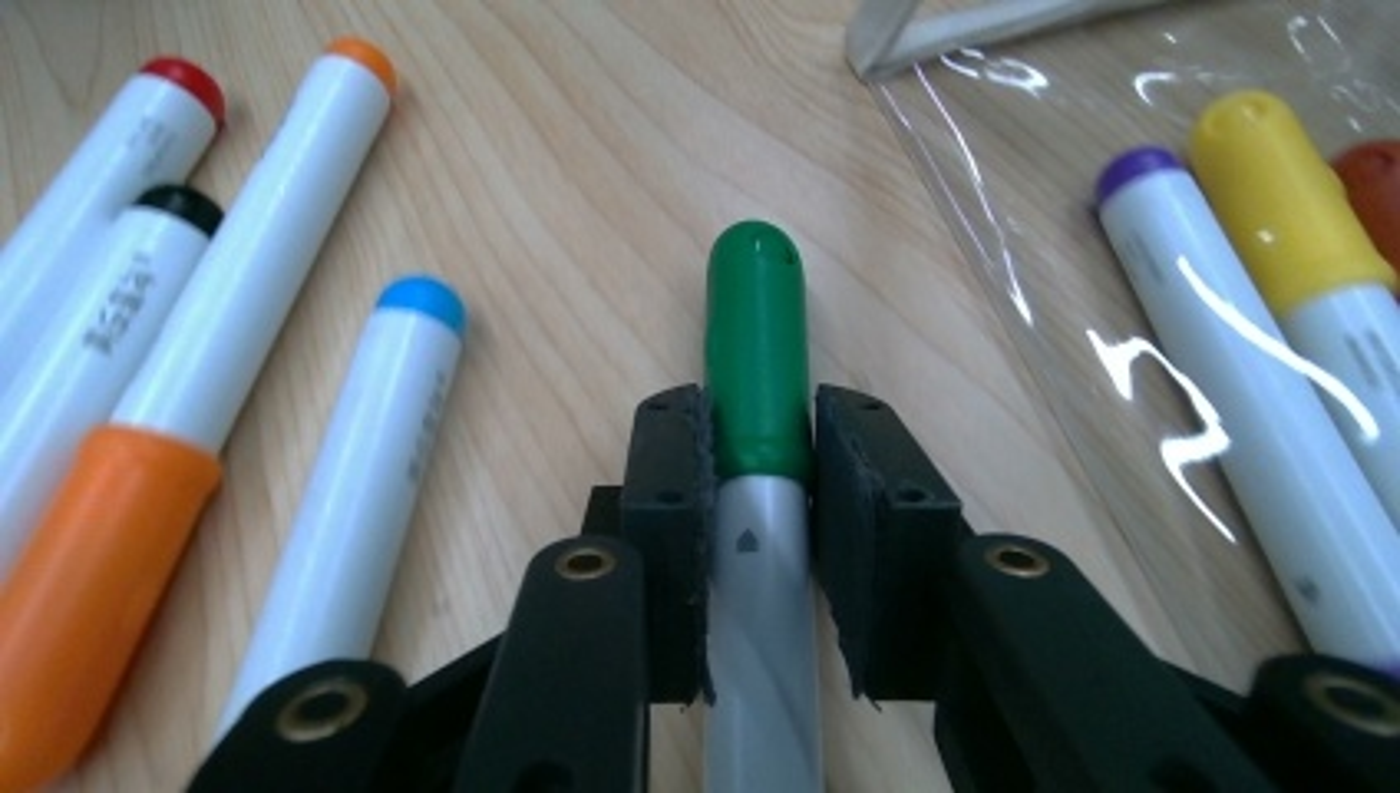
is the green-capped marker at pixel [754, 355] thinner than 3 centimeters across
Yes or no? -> yes
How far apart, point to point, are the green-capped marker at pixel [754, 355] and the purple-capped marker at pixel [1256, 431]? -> about 8.0 centimeters
